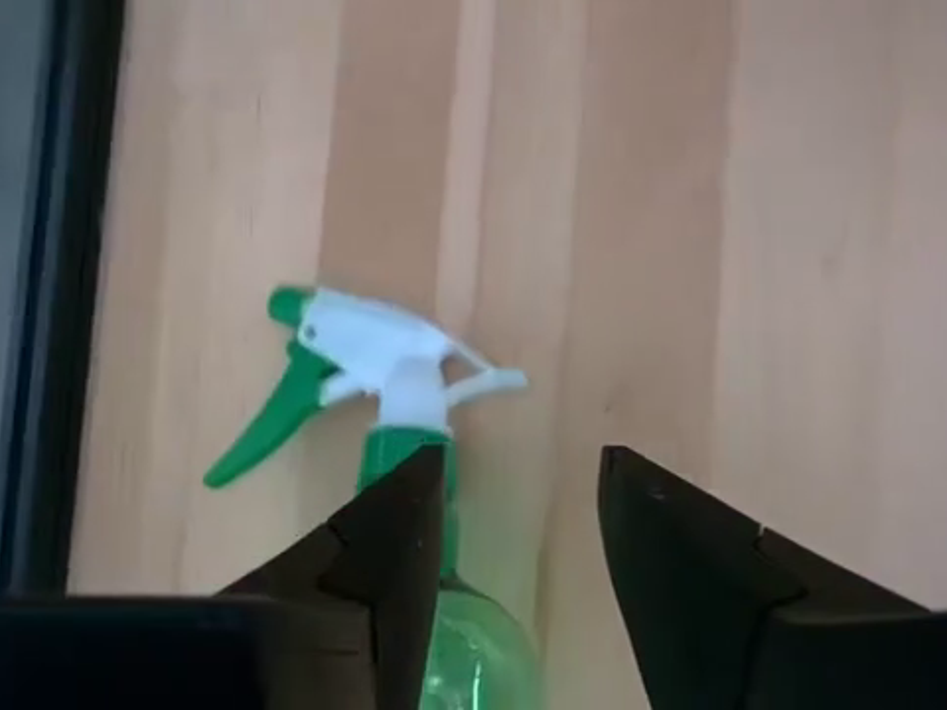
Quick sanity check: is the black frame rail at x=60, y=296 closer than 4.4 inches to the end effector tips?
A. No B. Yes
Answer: A.
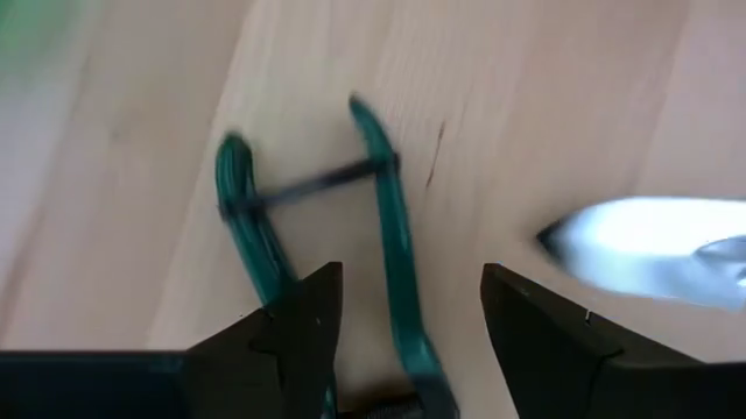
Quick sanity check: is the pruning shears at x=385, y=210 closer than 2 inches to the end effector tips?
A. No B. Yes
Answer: B.
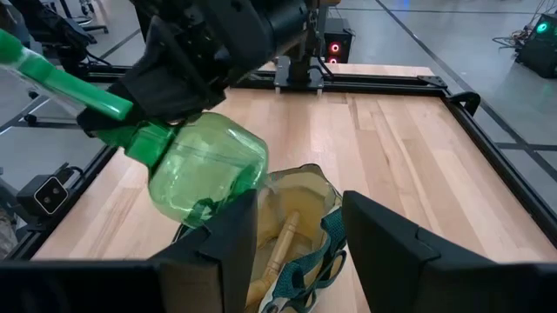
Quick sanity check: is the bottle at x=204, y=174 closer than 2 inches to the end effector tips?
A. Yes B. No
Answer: B.
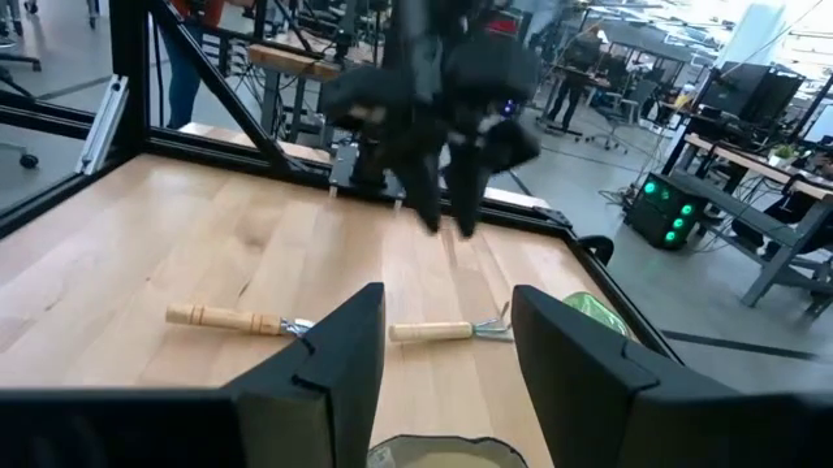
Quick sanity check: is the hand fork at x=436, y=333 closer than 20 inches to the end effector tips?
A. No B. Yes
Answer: B.
